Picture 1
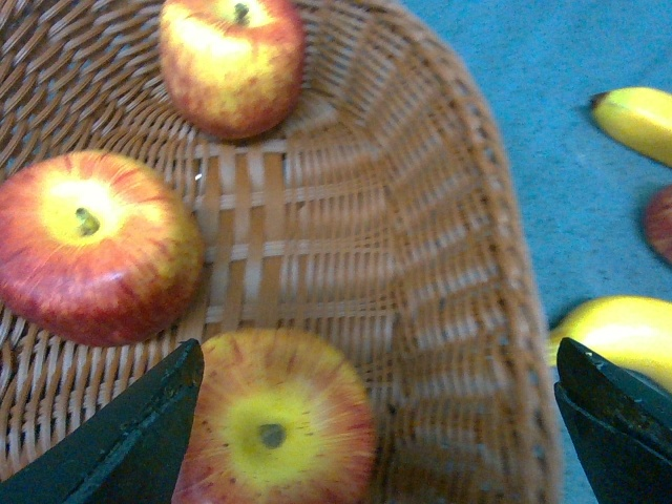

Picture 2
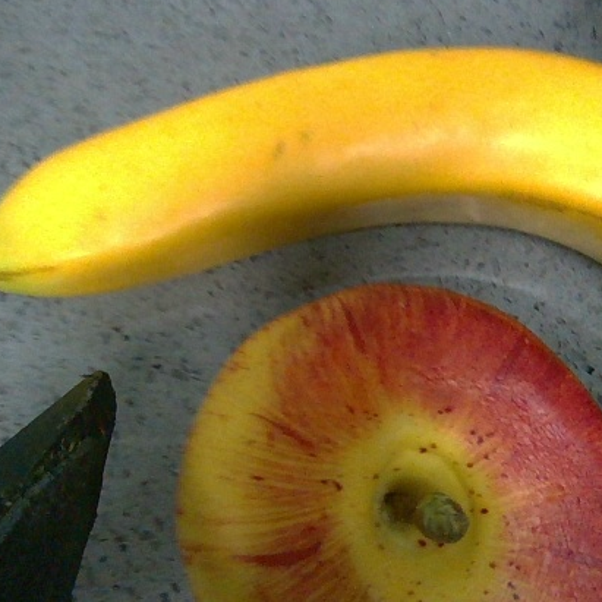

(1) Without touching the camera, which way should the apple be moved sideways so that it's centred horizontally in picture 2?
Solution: Left.
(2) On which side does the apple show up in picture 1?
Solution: Left.
